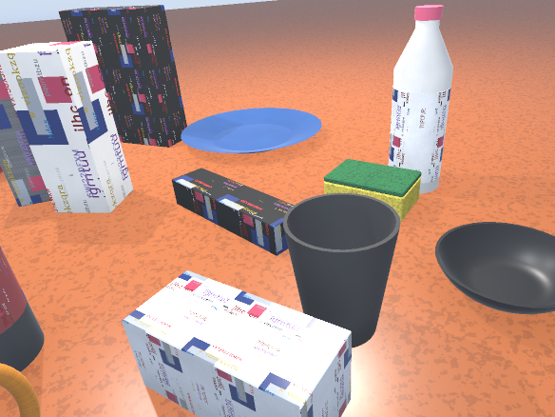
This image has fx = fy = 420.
The estimated depth of the box located at (134, 69) from the camera is 72 cm.
Looking through the camera, the cup located at (342, 273) is about 28 cm away.
The straight-line distance between the point at (39, 133) and the sponge located at (376, 183) is 40 cm.
The distance separating the box located at (134, 69) and the cup located at (342, 273) is roughly 59 cm.
